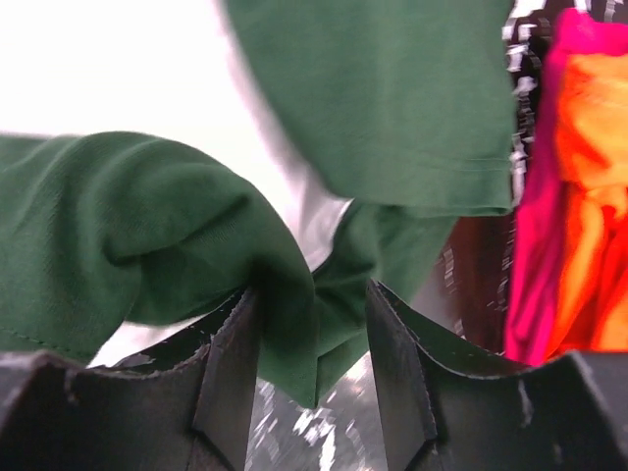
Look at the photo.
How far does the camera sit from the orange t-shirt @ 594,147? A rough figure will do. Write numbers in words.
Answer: One hundred eighty-four millimetres
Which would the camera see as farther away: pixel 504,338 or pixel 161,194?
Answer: Pixel 504,338
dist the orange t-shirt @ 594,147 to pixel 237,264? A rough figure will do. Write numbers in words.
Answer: One hundred seventy-seven millimetres
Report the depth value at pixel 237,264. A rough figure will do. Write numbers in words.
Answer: One hundred thirty-five millimetres
